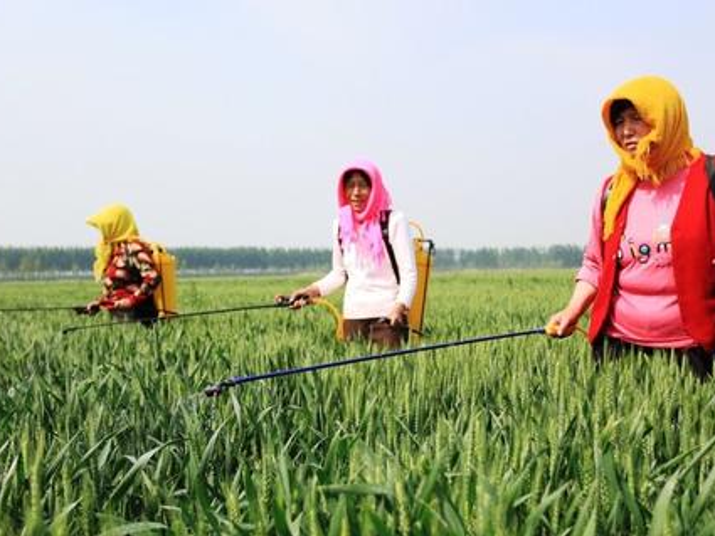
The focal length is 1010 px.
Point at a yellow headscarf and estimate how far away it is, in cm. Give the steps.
Position in the image: (653, 145)
Edges: (608, 237), (667, 79)
Span in pixels = sqrt((667 - 608)^2 + (237 - 79)^2) = 169 px
Actual span: about 49.2 cm
Depth = focal length * actual span / span in pixels = 1010 * 49.2 / 169 = 294.0 cm
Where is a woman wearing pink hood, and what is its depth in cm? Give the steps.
Position in the image: (369, 261)
Edges: (364, 160), (376, 343)
Span in pixels = sqrt((376 - 364)^2 + (343 - 160)^2) = 183 px
Actual span: about 78.6 cm
Depth = focal length * actual span / span in pixels = 1010 * 78.6 / 183 = 433.8 cm
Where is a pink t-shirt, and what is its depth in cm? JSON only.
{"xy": [655, 254], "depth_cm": 302.8}
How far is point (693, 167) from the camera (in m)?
2.953
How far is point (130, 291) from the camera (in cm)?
530.5
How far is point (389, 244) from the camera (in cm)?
426.2
